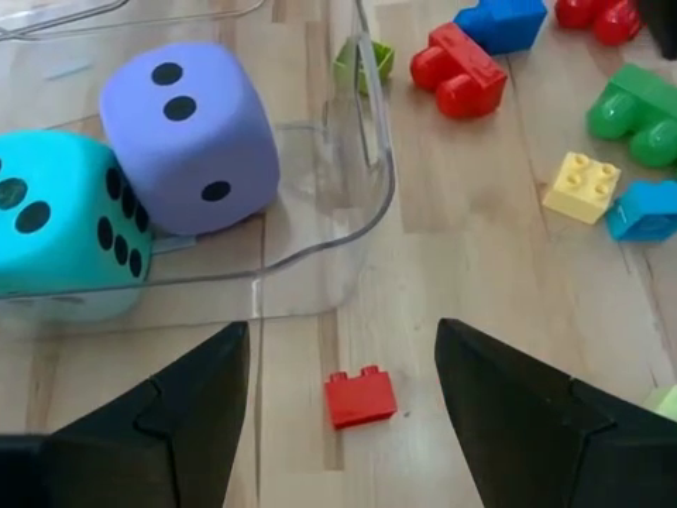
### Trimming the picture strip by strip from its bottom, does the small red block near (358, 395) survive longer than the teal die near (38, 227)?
no

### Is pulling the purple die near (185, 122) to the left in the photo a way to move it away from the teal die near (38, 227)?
no

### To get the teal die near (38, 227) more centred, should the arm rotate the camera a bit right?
no

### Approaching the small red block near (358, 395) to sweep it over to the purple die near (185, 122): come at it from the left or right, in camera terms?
right

